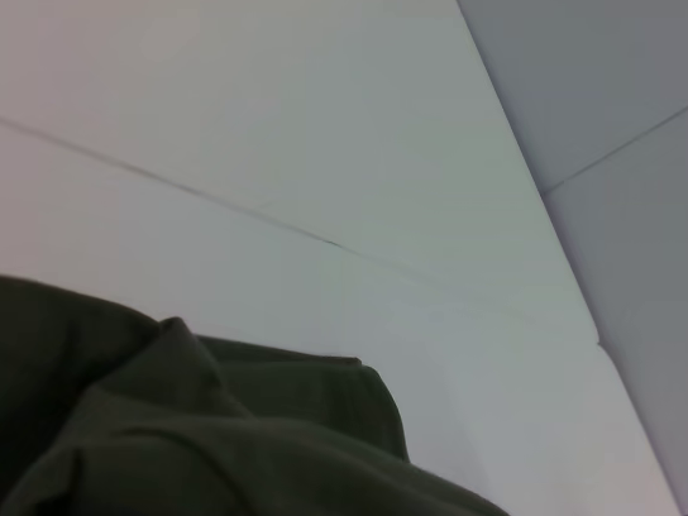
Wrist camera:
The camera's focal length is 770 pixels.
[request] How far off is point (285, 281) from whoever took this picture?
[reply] 41.9 centimeters
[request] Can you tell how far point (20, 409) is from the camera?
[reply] 25.8 centimeters
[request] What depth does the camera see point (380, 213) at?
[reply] 55.4 centimeters
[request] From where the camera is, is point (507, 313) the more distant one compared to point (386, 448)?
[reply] yep
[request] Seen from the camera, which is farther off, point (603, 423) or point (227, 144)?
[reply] point (603, 423)
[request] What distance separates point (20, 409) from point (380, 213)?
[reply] 33.4 centimeters
